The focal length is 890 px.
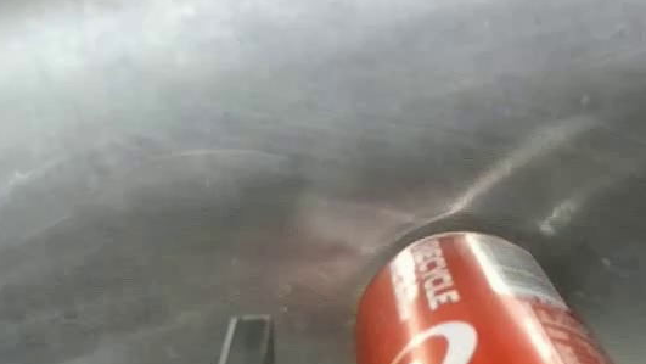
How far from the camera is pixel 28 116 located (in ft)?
0.741

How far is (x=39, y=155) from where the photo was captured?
0.748 ft

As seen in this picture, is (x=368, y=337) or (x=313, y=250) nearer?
(x=368, y=337)

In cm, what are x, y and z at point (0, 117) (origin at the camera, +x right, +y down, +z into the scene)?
(-8.0, -1.6, 22.6)

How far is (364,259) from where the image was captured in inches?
9.23

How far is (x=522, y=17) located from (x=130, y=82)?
9.7 cm

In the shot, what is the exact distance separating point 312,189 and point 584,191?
7.1 cm

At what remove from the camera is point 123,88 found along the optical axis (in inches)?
8.85

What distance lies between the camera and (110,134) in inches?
8.94

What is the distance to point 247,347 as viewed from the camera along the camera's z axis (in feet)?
0.465

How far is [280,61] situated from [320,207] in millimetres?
38

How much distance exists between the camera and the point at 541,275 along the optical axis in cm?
21.7

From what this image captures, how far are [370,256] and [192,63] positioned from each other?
0.218 feet

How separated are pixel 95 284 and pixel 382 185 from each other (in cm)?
8.0

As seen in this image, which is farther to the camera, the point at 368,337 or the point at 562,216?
the point at 562,216

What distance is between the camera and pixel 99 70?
0.224 meters

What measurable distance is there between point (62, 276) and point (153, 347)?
0.100 ft

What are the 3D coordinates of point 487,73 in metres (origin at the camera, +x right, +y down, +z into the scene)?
(0.041, -0.027, 0.224)

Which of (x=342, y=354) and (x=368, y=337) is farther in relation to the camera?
(x=342, y=354)

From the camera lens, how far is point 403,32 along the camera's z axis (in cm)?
22.2

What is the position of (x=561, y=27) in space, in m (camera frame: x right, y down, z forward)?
(0.059, -0.038, 0.222)
